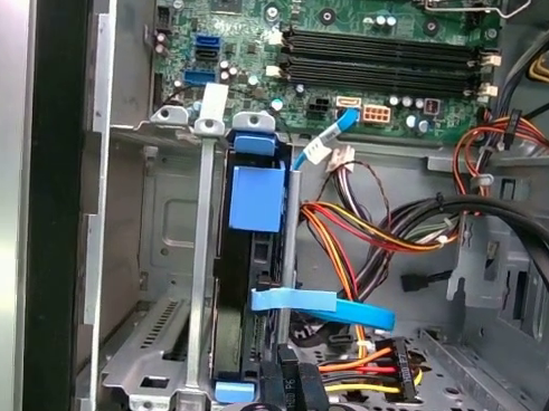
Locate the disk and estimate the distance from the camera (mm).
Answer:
[253, 206], 183 mm

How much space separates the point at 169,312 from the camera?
0.297 m

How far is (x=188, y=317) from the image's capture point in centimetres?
28.8

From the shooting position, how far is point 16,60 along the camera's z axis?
1.083 ft

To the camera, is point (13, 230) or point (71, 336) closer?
point (71, 336)

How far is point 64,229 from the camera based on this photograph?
165 millimetres

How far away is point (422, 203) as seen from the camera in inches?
11.61

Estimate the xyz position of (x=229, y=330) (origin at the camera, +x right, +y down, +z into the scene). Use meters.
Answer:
(-0.020, 0.054, 0.191)

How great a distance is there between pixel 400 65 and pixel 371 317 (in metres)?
0.208

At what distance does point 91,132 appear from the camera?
6.61 inches

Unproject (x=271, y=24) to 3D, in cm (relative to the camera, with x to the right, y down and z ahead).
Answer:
(-0.3, -13.0, 31.6)

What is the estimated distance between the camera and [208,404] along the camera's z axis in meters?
0.192

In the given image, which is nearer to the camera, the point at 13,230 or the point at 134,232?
the point at 134,232

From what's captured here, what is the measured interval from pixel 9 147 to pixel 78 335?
0.227 m

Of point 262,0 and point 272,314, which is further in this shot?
point 262,0

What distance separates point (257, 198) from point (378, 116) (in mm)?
168

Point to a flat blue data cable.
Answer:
(322, 305)

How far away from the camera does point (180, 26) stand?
0.314 m

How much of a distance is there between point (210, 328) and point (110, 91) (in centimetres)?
10.6
